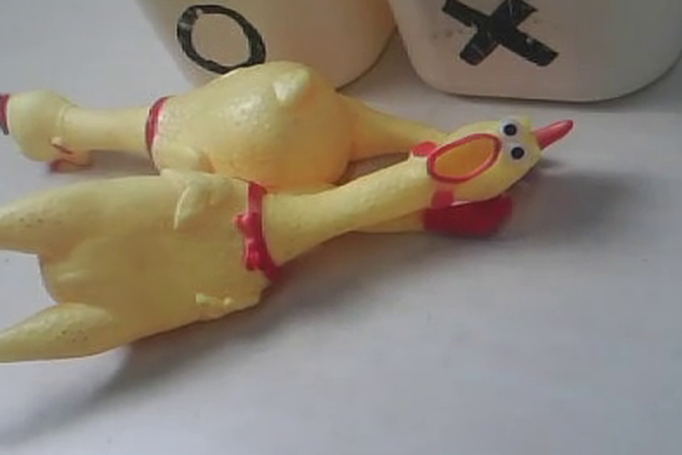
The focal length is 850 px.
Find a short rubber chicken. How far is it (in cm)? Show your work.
Location: (144, 256)
Opposite edges: (205, 173), (239, 309)
Apparent span = sqrt((239 - 205)^2 + (309 - 173)^2) = 140 px
Real span: about 7.3 cm
Distance = focal length * real span / apparent span = 850 * 7.3 / 140 = 44.3 cm
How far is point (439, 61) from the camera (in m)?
0.492
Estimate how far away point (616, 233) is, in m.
0.418
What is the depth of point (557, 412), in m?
0.375
